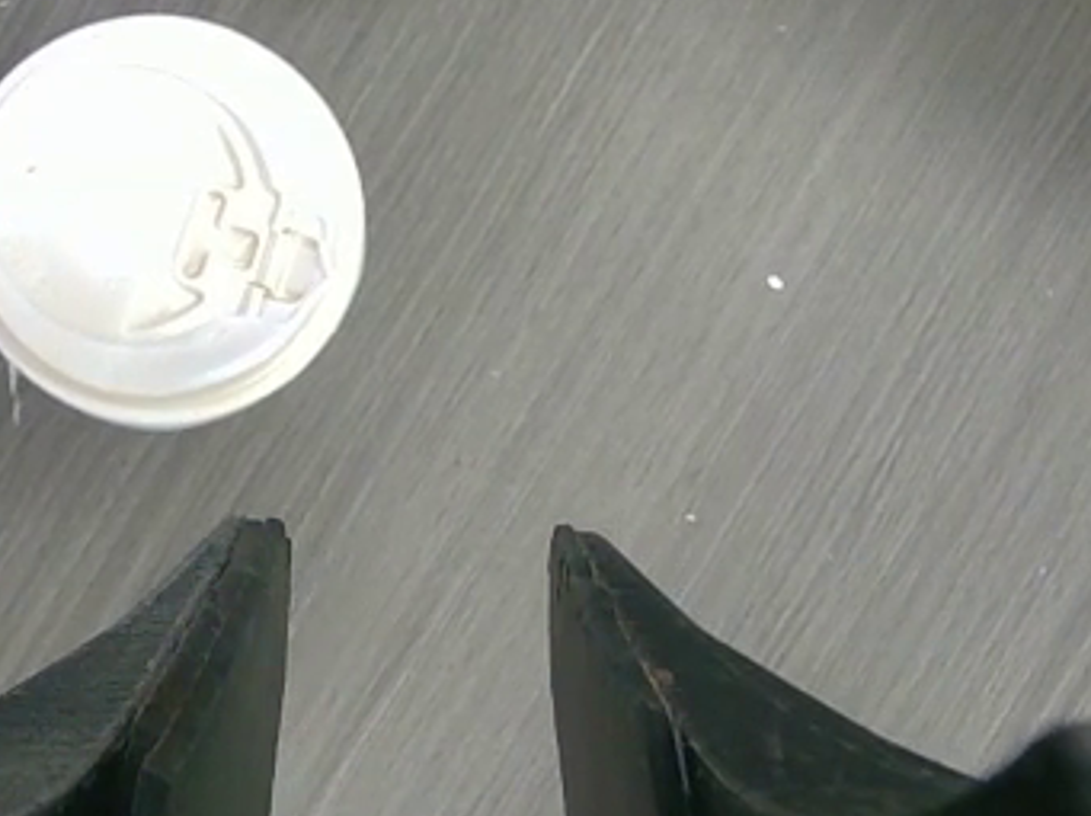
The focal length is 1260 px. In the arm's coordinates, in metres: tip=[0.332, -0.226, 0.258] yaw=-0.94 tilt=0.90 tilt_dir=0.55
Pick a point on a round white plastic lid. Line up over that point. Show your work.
Round white plastic lid: at (158, 216)
Where the gripper would land: (336, 465)
Gap right in the picture: about -0.042 m
Gap up in the picture: about 0.058 m
Picture right, in the arm's axes = (cos(yaw), sin(yaw)) = (cos(-0.94), sin(-0.94)) = (0.590, -0.808)
Picture up, in the arm's axes = (-sin(yaw), cos(yaw)) = (0.808, 0.590)
Move = gap right * picture right + gap up * picture up = -0.042 * (0.590, -0.808) + 0.058 * (0.808, 0.590) = (0.022, 0.068) m
New position = tip + move = (0.332, -0.226) + (0.022, 0.068) = (0.354, -0.158) m
Distance to move = sqrt(0.022^2 + 0.068^2) = 0.071 m
Lined up to begin with (within 0.02 m)? 0.071 >= 0.02, so no
